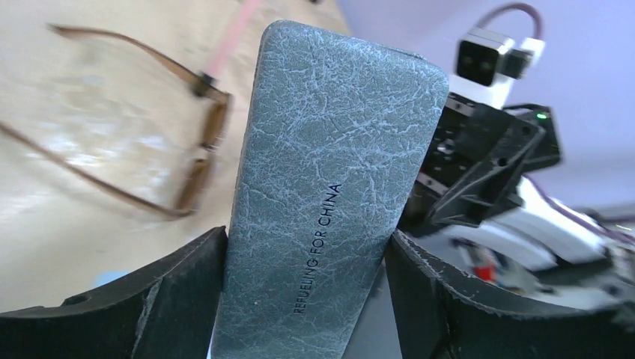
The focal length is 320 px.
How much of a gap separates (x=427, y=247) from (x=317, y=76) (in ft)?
2.22

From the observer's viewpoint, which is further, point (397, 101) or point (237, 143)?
point (237, 143)

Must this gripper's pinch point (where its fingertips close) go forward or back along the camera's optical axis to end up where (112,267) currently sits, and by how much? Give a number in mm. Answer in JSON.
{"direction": "forward", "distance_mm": 114}

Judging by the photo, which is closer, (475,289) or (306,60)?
(475,289)

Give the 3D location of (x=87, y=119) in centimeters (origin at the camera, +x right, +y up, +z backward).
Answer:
(-20.2, 5.4, -27.4)

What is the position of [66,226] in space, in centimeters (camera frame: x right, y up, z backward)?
(-19.8, -3.4, -24.5)

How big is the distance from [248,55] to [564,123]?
0.60 meters

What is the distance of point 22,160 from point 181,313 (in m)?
0.23

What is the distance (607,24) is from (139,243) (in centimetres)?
73.4

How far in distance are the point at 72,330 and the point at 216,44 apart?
415mm

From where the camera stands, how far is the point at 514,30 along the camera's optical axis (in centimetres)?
57.6

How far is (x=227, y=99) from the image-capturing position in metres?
0.34

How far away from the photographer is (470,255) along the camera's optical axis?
2.945 feet

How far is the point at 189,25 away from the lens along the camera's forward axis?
0.38m

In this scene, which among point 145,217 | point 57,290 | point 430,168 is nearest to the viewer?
point 57,290

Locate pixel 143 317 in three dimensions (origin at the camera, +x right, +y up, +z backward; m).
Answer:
(-0.042, -0.032, -0.075)

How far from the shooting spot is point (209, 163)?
322 mm

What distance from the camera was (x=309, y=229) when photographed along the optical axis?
13.5 cm

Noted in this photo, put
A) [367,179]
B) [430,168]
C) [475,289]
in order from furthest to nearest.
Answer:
[430,168] → [367,179] → [475,289]

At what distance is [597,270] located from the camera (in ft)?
1.54

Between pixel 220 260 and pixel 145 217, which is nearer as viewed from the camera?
pixel 220 260

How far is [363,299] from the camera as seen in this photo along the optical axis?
15.7 centimetres

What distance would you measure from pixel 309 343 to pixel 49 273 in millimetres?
204

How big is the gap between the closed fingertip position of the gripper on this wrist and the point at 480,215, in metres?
0.21

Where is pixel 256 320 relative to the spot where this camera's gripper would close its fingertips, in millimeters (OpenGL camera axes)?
(-24, -42, -5)

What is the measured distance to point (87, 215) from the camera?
25.8 cm

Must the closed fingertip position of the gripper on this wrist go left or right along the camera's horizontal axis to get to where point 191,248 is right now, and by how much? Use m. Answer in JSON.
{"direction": "left", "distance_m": 0.038}
